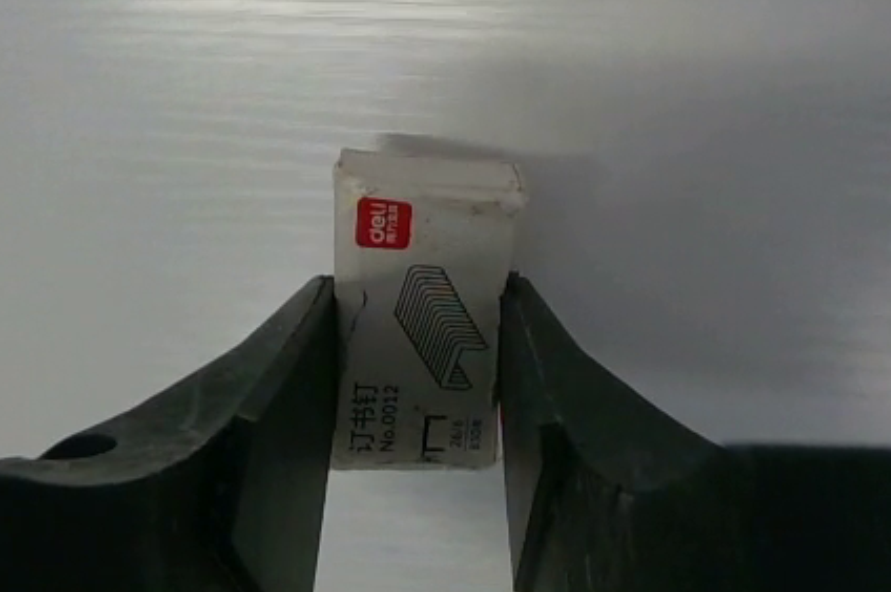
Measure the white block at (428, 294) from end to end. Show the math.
Real span ≈ 5.0 cm
Edges: (427, 465), (429, 161)
Span in pixels = √((429 - 427)² + (465 - 161)²) = 304 px
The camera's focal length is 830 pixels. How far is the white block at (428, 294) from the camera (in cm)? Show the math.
Distance from the camera = focal length × real span / span in pixels = 830 × 5.0 / 304 = 13.7 cm
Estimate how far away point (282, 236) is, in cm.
15.9
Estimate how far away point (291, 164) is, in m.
0.155
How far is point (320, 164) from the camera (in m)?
0.153
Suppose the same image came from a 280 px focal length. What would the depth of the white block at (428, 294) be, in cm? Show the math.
Distance from the camera = focal length × real span / span in pixels = 280 × 5.0 / 304 = 4.6 cm
